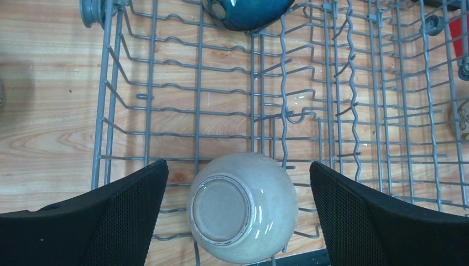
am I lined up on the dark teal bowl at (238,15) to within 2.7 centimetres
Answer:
Yes
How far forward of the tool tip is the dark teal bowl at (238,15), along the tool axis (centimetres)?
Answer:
The dark teal bowl at (238,15): 19 centimetres.
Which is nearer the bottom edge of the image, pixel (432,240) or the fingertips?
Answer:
Pixel (432,240) is nearer the bottom of the image than the fingertips.
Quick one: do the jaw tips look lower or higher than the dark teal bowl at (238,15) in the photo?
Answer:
In the photo, the jaw tips appear lower than the dark teal bowl at (238,15).
